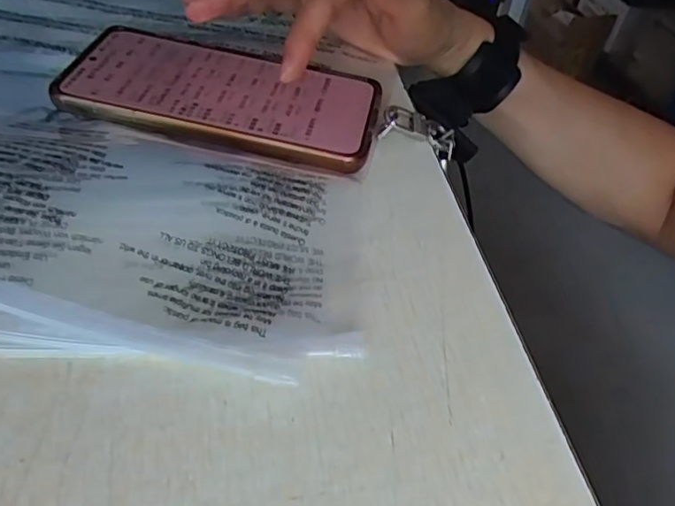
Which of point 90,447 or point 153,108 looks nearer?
point 90,447

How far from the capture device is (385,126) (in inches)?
11.87

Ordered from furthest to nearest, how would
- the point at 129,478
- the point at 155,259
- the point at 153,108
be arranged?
1. the point at 153,108
2. the point at 155,259
3. the point at 129,478

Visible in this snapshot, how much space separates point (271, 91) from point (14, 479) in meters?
0.214

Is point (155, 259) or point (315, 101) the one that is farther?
point (315, 101)

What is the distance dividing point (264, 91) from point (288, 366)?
0.166 metres

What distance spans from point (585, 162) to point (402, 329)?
24.1 centimetres

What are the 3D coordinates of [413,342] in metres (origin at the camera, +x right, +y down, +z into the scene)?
(0.029, 0.034, 0.221)

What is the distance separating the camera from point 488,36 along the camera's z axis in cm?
35.3

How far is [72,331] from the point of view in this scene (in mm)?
200

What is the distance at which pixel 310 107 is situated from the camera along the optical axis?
0.301 meters

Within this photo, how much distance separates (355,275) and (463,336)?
5.0 centimetres

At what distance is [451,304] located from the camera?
9.35 inches

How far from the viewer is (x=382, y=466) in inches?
7.39

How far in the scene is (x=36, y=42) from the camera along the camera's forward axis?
331 millimetres

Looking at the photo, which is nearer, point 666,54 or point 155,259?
point 155,259

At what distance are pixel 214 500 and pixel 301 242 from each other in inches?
4.14

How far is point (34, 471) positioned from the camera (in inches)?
6.88

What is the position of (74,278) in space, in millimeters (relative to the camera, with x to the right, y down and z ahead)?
(-97, 9, 209)

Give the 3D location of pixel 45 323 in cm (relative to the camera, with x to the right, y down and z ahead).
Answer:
(-10.3, 2.5, 20.0)

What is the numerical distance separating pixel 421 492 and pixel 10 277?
0.162 meters

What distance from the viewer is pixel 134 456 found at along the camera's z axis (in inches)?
7.15

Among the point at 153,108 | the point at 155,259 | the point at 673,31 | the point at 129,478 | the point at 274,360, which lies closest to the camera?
the point at 129,478
